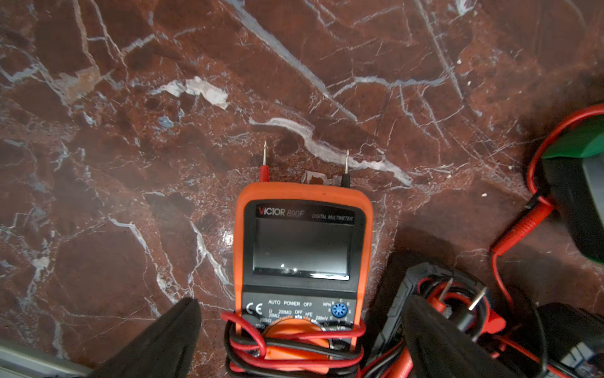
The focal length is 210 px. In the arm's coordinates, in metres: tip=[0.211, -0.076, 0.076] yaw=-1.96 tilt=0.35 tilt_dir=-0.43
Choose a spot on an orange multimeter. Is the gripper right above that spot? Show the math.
Orange multimeter: pixel (303, 227)
Going straight down, the gripper lands at: (299, 272)
Gap right in the image ≈ 0.001 m
Gap up in the image ≈ 0.025 m
Image right, in the arm's axes = (cos(yaw), sin(yaw)) = (cos(-1.96), sin(-1.96)) = (-0.379, -0.925)
Image up, in the arm's axes = (-sin(yaw), cos(yaw)) = (0.925, -0.379)
Move = gap right × image right + gap up × image up = 0.001 × (-0.379, -0.925) + 0.025 × (0.925, -0.379) = (0.023, -0.010) m
New position = tip + move = (0.211, -0.076) + (0.023, -0.010) = (0.234, -0.086) m
Length of the move = √(0.023² + (-0.010)²) = 0.025 m
Lined up (within 0.02 m)? 0.025 ≥ 0.02, so no
